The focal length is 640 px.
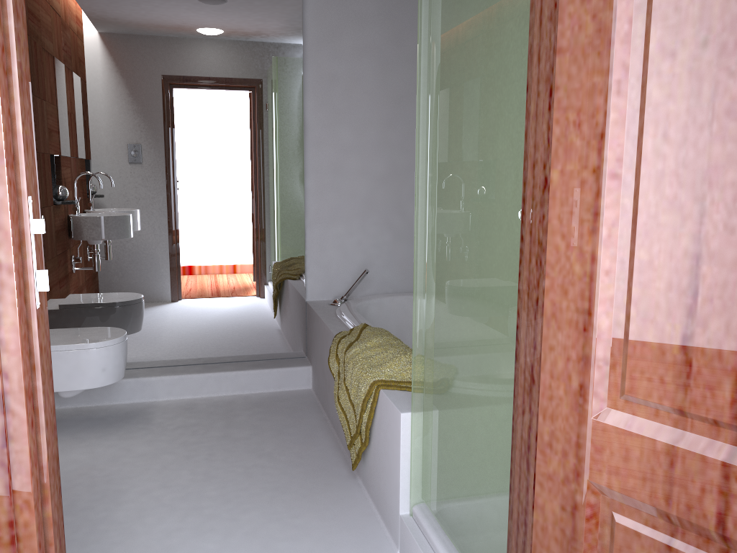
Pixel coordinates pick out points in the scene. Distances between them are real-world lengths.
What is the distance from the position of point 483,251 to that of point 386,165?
2.22 meters

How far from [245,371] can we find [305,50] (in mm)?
1728

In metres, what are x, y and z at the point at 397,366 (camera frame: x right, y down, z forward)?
(0.10, 0.31, 2.21)

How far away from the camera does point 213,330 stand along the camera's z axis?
3.47 m

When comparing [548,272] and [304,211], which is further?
[304,211]

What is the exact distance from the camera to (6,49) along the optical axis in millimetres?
725

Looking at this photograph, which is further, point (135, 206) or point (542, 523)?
point (135, 206)

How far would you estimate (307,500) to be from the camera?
7.51 ft

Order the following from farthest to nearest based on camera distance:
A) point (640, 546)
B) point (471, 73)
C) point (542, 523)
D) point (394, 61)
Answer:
point (394, 61)
point (471, 73)
point (542, 523)
point (640, 546)

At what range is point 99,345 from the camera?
9.01 ft

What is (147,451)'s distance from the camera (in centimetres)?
269

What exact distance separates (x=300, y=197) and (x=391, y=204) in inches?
20.6

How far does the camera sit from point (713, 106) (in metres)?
0.71

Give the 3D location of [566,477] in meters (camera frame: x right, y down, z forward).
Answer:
(0.28, 0.29, 0.91)

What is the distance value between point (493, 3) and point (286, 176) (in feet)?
7.22

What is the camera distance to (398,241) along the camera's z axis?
368 cm

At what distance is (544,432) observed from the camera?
93 cm

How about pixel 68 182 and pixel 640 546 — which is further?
pixel 68 182

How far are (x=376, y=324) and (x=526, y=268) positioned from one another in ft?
8.26

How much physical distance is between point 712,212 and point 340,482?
1967 millimetres

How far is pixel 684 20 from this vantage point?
2.39ft

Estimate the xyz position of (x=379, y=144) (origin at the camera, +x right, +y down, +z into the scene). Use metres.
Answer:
(0.06, -0.74, 3.56)

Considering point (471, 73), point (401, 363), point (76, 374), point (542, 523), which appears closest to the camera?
point (542, 523)
